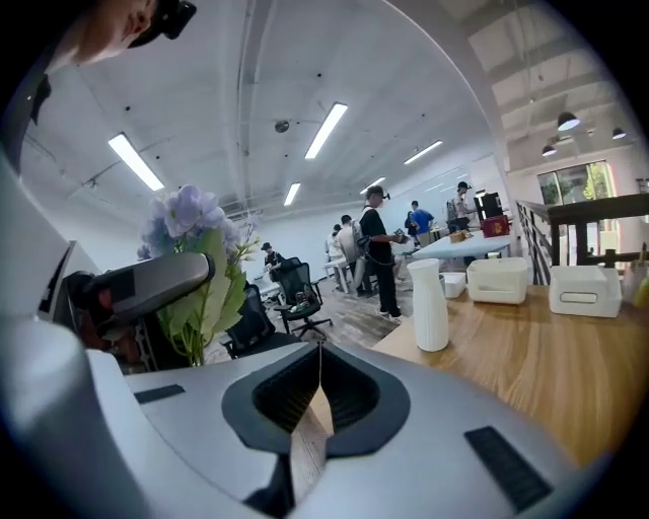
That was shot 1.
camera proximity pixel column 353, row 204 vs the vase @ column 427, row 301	The vase @ column 427, row 301
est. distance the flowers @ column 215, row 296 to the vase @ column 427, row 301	0.4 m
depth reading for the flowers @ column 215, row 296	0.1 m
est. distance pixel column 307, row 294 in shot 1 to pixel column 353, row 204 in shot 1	5.1 m
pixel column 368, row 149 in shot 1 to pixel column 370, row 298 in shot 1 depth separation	1.0 m
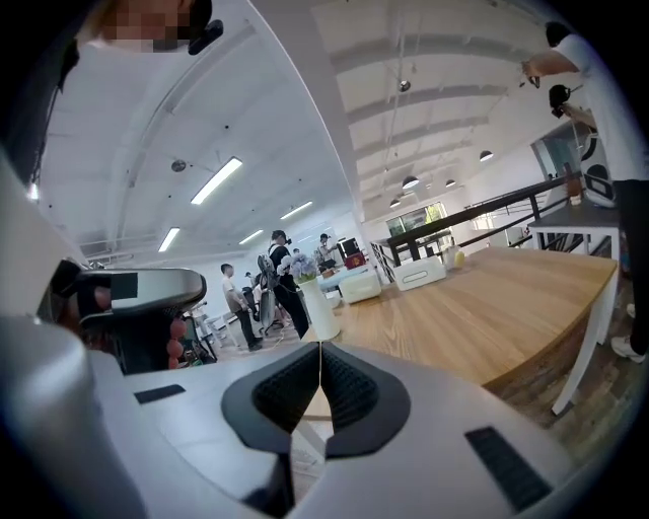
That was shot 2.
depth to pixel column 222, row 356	2.5 m
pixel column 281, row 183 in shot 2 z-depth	4.3 m
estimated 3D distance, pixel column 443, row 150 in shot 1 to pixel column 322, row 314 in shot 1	5.9 m
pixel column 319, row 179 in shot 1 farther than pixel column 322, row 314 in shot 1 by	2.2 m
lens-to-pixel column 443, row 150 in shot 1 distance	3.3 m
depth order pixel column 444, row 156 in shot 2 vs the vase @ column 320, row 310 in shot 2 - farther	Pixel column 444, row 156 in shot 2
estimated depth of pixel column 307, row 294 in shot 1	2.1 m
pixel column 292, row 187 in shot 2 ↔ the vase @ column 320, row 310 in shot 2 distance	5.2 m
